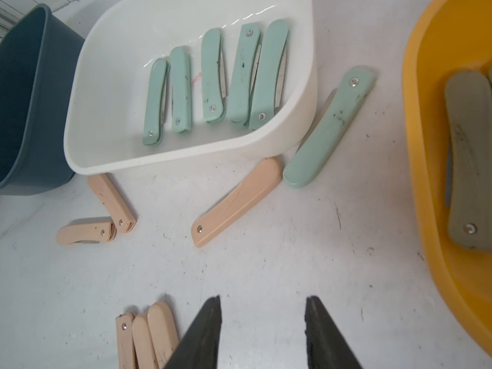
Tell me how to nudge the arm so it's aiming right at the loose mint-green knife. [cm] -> 4.9 right, then 3.4 up
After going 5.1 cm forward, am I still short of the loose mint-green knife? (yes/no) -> Yes
